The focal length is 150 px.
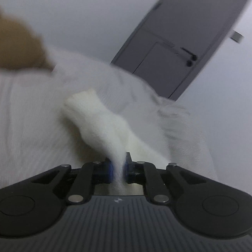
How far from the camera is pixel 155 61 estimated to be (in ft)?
4.095

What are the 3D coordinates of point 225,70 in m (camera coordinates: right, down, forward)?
(0.724, -0.391, 0.800)

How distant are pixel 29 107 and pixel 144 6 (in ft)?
5.432

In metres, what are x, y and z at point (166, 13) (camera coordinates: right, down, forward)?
(0.438, -1.149, 1.107)

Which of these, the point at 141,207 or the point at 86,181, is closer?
the point at 141,207

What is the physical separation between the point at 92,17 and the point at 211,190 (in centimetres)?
150.9

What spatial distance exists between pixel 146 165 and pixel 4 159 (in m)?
0.136

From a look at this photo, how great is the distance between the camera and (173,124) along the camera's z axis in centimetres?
41.2

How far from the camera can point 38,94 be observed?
7.78 inches

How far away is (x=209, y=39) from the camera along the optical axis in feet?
2.824

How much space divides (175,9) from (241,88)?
1.004m

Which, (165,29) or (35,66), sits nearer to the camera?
(35,66)

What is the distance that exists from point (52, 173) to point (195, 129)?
1.376ft

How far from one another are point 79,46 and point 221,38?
1355mm

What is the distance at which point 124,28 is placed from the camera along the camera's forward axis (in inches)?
52.69

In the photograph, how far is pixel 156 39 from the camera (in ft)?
4.044

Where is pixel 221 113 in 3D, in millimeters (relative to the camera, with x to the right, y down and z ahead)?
(652, -80, 833)

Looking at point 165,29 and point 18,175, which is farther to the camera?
point 165,29

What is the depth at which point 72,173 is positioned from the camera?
89 mm

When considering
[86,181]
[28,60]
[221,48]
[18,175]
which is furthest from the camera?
[221,48]

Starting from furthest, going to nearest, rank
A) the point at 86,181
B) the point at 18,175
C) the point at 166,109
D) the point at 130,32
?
the point at 130,32 → the point at 166,109 → the point at 18,175 → the point at 86,181

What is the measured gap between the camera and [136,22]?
4.362 ft

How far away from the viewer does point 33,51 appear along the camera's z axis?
0.708 ft
